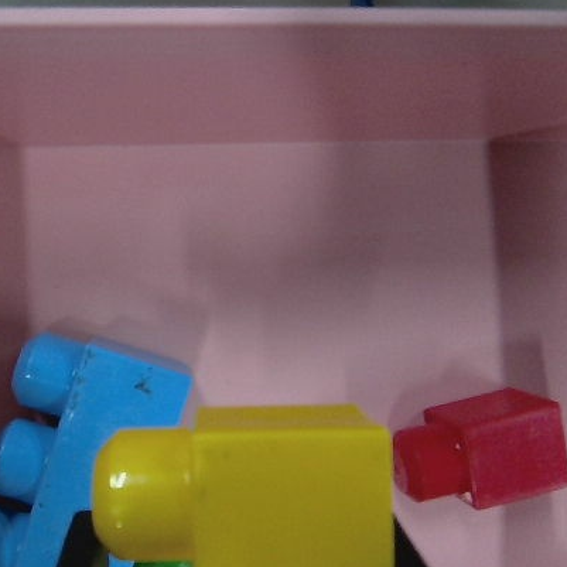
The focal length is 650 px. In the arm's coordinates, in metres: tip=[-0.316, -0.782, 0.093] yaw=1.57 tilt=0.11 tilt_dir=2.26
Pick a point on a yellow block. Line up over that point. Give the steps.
Yellow block: at (273, 497)
Spot straight below the gripper: (241, 536)
Offset right in the image ≈ 0.003 m
Offset up in the image ≈ 0.018 m
Image right, in the arm's axes = (cos(yaw), sin(yaw)) = (cos(1.57), sin(1.57)) = (0.001, 1.000)
Image up, in the arm's axes = (-sin(yaw), cos(yaw)) = (-1.000, 0.001)
Move = offset right * image right + offset up * image up = 0.003 * (0.001, 1.000) + 0.018 * (-1.000, 0.001) = (-0.018, 0.003) m
Target = tip + move = (-0.316, -0.782) + (-0.018, 0.003) = (-0.334, -0.779) m
Length of the move = sqrt((-0.018)^2 + 0.003^2) = 0.018 m
Lined up to begin with (within 0.02 m)? 0.018 < 0.02, so yes
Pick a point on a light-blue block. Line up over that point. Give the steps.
Light-blue block: at (103, 385)
Spot straight below the gripper: (241, 536)
Offset right in the image ≈ -0.036 m
Offset up in the image ≈ 0.029 m
Image right, in the arm's axes = (cos(yaw), sin(yaw)) = (cos(1.57), sin(1.57)) = (0.001, 1.000)
Image up, in the arm's axes = (-sin(yaw), cos(yaw)) = (-1.000, 0.001)
Move = offset right * image right + offset up * image up = -0.036 * (0.001, 1.000) + 0.029 * (-1.000, 0.001) = (-0.029, -0.036) m
Target = tip + move = (-0.316, -0.782) + (-0.029, -0.036) = (-0.345, -0.818) m
Length of the move = sqrt((-0.029)^2 + (-0.036)^2) = 0.046 m
Lined up to begin with (within 0.02 m)? 0.046 >= 0.02, so no
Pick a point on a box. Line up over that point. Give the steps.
Box: at (373, 208)
Spot straight below the gripper: (241, 536)
Offset right in the image ≈ 0.065 m
Offset up in the image ≈ 0.089 m
Image right, in the arm's axes = (cos(yaw), sin(yaw)) = (cos(1.57), sin(1.57)) = (0.001, 1.000)
Image up, in the arm's axes = (-sin(yaw), cos(yaw)) = (-1.000, 0.001)
Move = offset right * image right + offset up * image up = 0.065 * (0.001, 1.000) + 0.089 * (-1.000, 0.001) = (-0.089, 0.065) m
Target = tip + move = (-0.316, -0.782) + (-0.089, 0.065) = (-0.405, -0.717) m
Length of the move = sqrt((-0.089)^2 + 0.065^2) = 0.110 m
Lined up to begin with (within 0.02 m)? 0.110 >= 0.02, so no
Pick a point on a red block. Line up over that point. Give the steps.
Red block: at (492, 448)
Spot straight below the gripper: (241, 536)
Offset right in the image ≈ 0.096 m
Offset up in the image ≈ 0.004 m
Image right, in the arm's axes = (cos(yaw), sin(yaw)) = (cos(1.57), sin(1.57)) = (0.001, 1.000)
Image up, in the arm's axes = (-sin(yaw), cos(yaw)) = (-1.000, 0.001)
Move = offset right * image right + offset up * image up = 0.096 * (0.001, 1.000) + 0.004 * (-1.000, 0.001) = (-0.004, 0.096) m
Target = tip + move = (-0.316, -0.782) + (-0.004, 0.096) = (-0.320, -0.686) m
Length of the move = sqrt((-0.004)^2 + 0.096^2) = 0.096 m
Lined up to begin with (within 0.02 m)? 0.096 >= 0.02, so no
